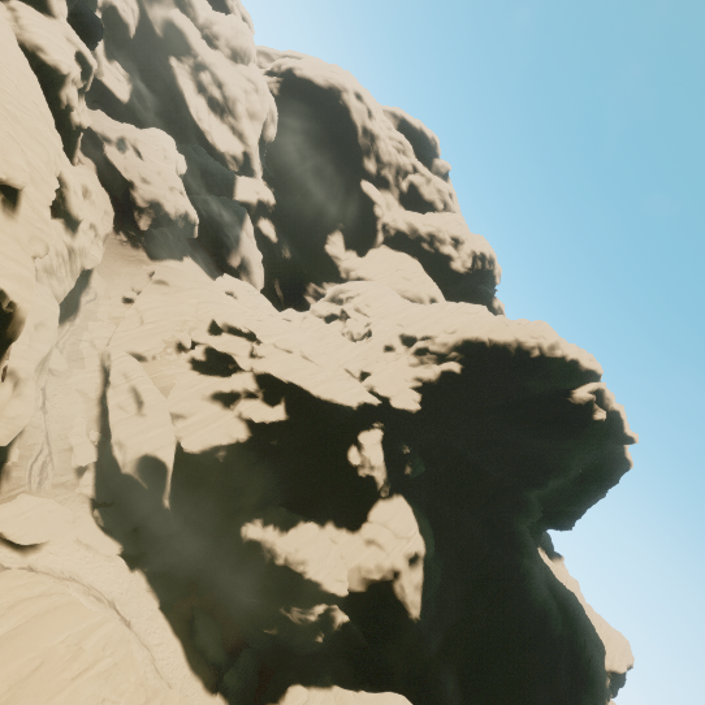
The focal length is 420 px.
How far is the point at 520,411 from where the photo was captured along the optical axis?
41670 millimetres

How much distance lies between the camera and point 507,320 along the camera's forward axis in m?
44.5

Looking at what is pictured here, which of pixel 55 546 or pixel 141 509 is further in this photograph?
pixel 141 509

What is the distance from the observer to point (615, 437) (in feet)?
155

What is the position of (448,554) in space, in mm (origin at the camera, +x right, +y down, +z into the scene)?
(9805, 20419, 42195)

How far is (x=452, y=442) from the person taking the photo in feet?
155

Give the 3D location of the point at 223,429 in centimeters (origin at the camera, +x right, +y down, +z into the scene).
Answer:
(-1063, 638, 3525)

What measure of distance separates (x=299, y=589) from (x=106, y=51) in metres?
79.1

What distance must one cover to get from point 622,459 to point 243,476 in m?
45.8

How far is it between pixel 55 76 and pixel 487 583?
60.7 metres

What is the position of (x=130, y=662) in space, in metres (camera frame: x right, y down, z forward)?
(-10.71, 15.06, 21.13)

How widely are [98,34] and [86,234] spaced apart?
89.7 ft

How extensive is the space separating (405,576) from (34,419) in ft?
101

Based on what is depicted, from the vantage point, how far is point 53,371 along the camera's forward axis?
34.3 metres

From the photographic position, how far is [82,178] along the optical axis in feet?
123

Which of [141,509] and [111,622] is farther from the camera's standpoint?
[141,509]

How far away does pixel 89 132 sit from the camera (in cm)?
5121

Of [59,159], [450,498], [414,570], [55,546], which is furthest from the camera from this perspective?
[450,498]

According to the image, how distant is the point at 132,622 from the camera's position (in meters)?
28.8

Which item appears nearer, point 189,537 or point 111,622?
point 111,622

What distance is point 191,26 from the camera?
74714 millimetres

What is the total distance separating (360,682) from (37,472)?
30.6 metres

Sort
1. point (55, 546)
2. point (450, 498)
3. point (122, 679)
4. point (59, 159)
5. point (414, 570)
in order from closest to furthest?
point (122, 679), point (55, 546), point (59, 159), point (414, 570), point (450, 498)
